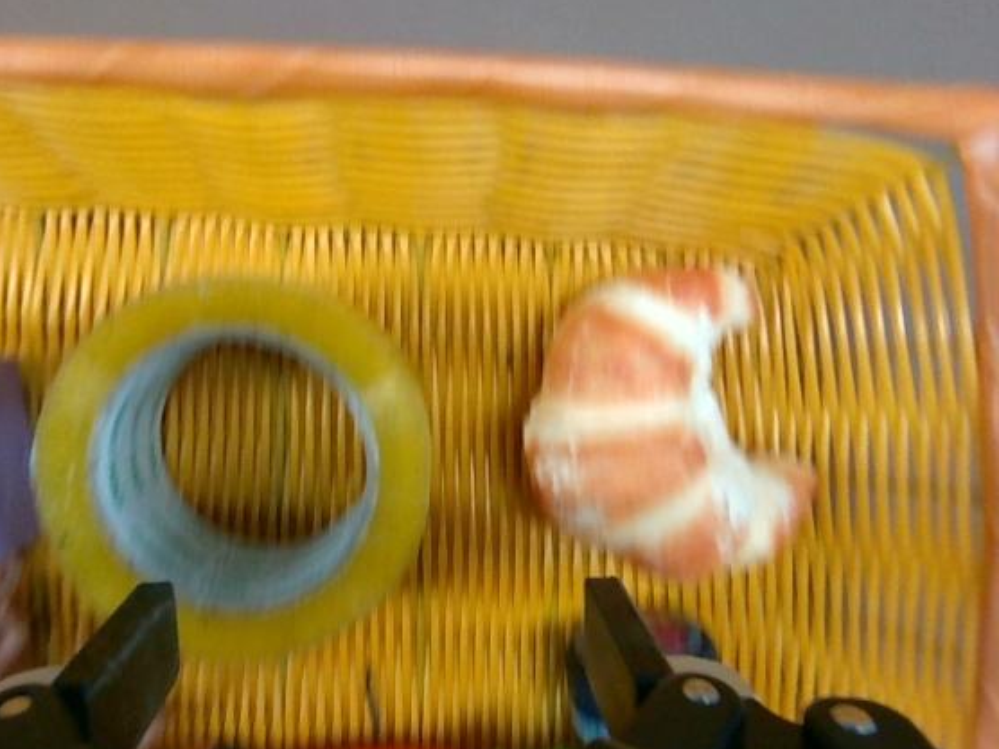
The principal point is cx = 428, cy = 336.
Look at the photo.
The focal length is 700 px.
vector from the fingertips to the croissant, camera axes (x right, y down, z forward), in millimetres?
(71, -22, 37)

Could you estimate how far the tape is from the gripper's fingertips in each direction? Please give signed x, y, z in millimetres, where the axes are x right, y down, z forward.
(-41, 19, 42)

